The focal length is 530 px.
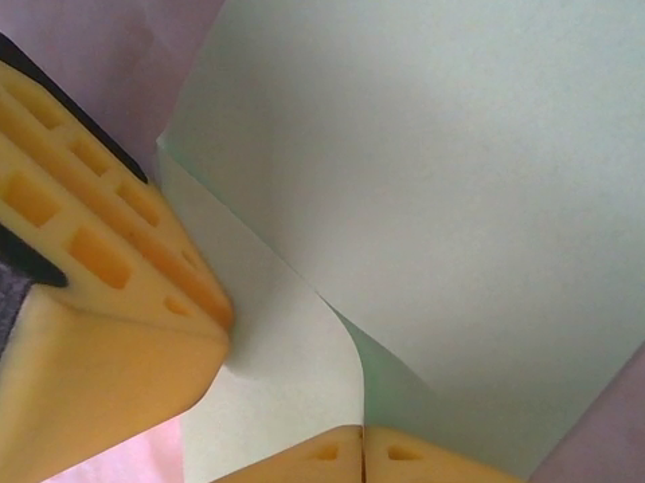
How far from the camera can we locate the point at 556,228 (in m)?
0.080

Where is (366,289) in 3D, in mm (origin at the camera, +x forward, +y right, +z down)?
(95, 8, 9)

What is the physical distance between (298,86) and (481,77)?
35 millimetres

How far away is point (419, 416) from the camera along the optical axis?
0.090 m

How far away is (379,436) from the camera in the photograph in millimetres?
83

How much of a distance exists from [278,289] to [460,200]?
0.127 feet

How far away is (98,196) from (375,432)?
2.37 inches

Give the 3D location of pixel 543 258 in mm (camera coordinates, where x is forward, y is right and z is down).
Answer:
(81, 35, 3)

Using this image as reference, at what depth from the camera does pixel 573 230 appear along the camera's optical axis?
7.9 cm

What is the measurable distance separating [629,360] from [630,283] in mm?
11

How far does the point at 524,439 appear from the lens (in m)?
0.081

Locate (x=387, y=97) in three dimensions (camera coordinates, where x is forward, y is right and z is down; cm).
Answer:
(9.4, 1.2, -2.6)

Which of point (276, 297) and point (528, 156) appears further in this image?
point (276, 297)

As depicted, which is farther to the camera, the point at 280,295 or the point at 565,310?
the point at 280,295

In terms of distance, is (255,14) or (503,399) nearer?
(503,399)

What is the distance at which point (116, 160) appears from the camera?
0.352ft

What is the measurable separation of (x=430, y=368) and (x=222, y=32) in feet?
0.258

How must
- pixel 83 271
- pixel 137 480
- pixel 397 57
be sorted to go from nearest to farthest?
1. pixel 83 271
2. pixel 397 57
3. pixel 137 480

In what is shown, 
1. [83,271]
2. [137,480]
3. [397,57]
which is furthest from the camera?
[137,480]

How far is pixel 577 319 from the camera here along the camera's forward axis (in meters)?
0.079

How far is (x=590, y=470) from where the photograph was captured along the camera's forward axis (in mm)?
77

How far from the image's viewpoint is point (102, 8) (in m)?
0.127

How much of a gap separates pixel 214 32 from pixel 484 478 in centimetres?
9.7
